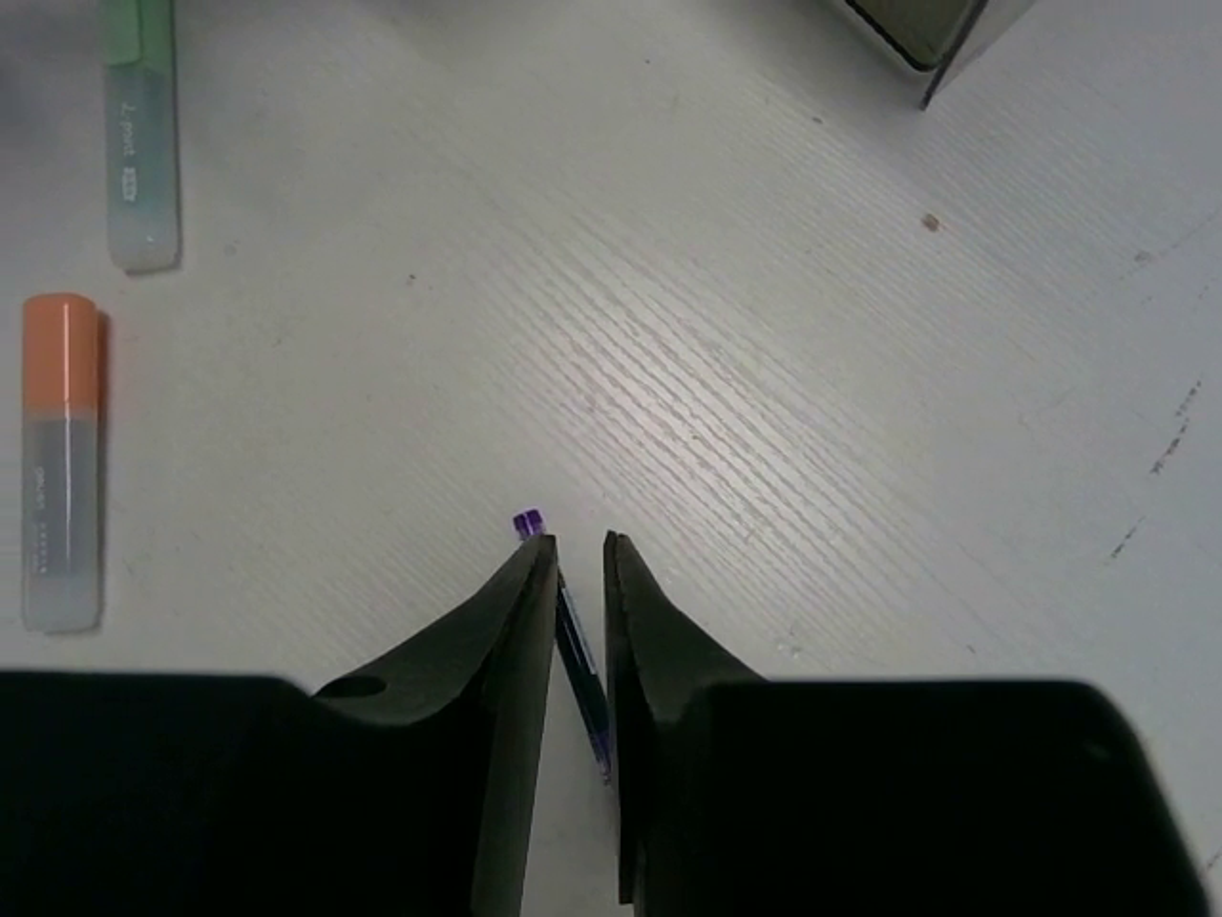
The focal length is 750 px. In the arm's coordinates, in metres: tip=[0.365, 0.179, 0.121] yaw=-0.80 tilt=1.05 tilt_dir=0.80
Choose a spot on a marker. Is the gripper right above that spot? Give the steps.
Marker: pixel (62, 564)
Going straight down, the gripper lands at: (608, 569)
Offset right in the picture ~ -0.187 m
Offset up in the picture ~ 0.000 m
Picture right, in the arm's axes = (cos(yaw), sin(yaw)) = (cos(-0.80), sin(-0.80)) = (0.697, -0.717)
Picture up, in the arm's axes = (-sin(yaw), cos(yaw)) = (0.717, 0.697)
Move = offset right * picture right + offset up * picture up = -0.187 * (0.697, -0.717) + 0.000 * (0.717, 0.697) = (-0.130, 0.134) m
Target = tip + move = (0.365, 0.179) + (-0.130, 0.134) = (0.235, 0.313) m
Length of the move = sqrt((-0.130)**2 + 0.134**2) = 0.187 m
Lined up (within 0.02 m)? 0.187 >= 0.02, so no
